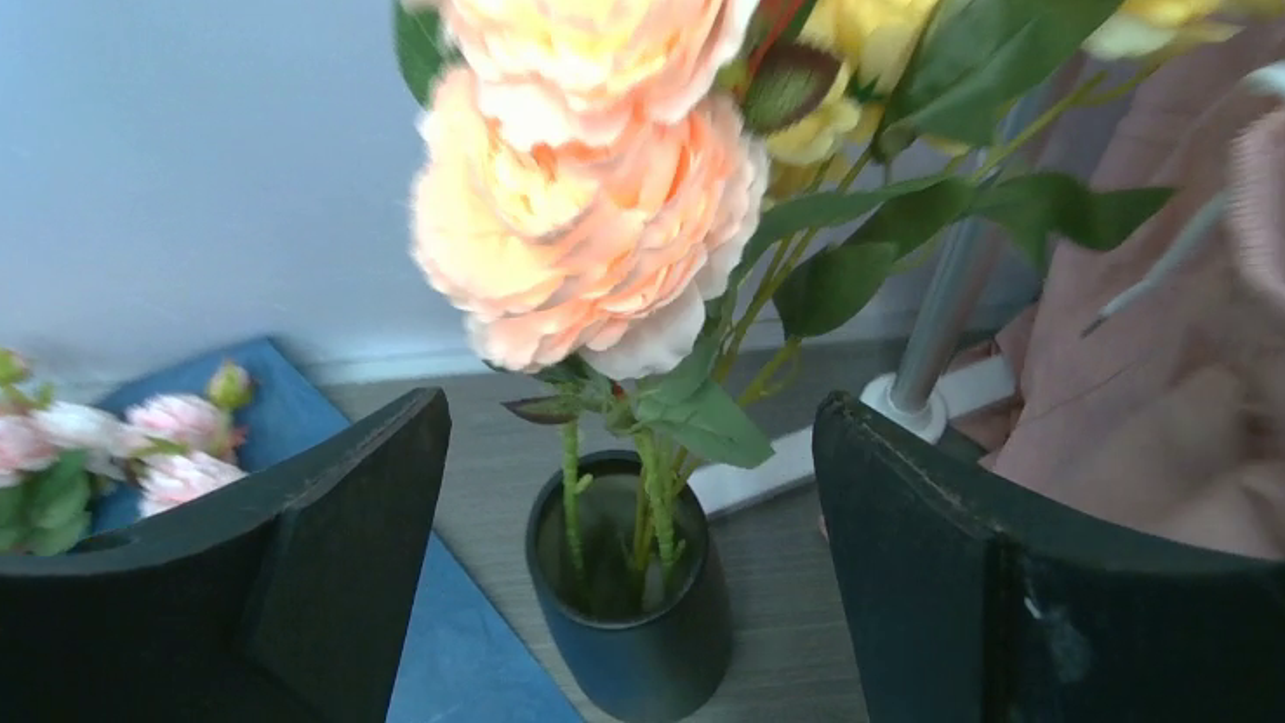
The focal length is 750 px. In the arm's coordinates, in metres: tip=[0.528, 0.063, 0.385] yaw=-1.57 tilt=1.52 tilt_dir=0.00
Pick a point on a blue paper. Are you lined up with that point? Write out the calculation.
Blue paper: at (472, 678)
Going straight down, the gripper lands at: (671, 631)
Error right in the picture ≈ -0.131 m
Error up in the picture ≈ 0.022 m, ignoring height (the point only appears below the landing spot because of the viewpoint)
Picture right, in the arm's axes = (cos(yaw), sin(yaw)) = (cos(-1.57), sin(-1.57)) = (0.001, -1.000)
Picture up, in the arm's axes = (-sin(yaw), cos(yaw)) = (1.000, 0.001)
Move = error right × picture right + error up × picture up = -0.131 × (0.001, -1.000) + 0.022 × (1.000, 0.001) = (0.022, 0.131) m
Target = tip + move = (0.528, 0.063) + (0.022, 0.131) = (0.550, 0.194) m
Distance to move = √(0.022² + 0.131²) = 0.133 m
Lined up (within 0.02 m)? 0.133 ≥ 0.02, so no
